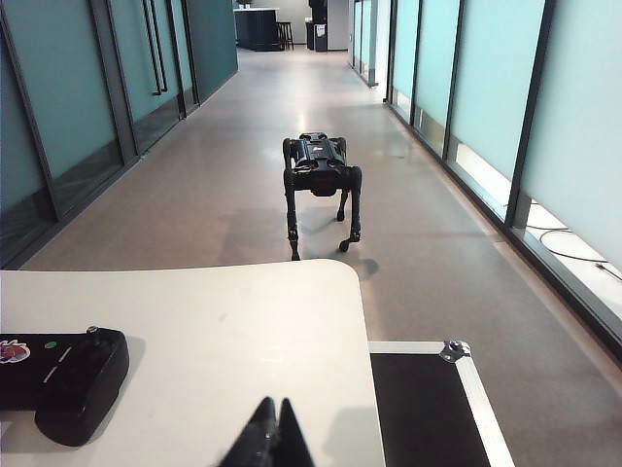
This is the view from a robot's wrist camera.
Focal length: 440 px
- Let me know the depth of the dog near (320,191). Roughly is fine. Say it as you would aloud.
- One hundred seventy-nine centimetres.
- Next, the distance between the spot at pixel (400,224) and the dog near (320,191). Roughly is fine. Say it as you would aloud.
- Seventy-one centimetres.
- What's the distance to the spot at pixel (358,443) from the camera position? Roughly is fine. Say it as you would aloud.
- Thirty-five centimetres.
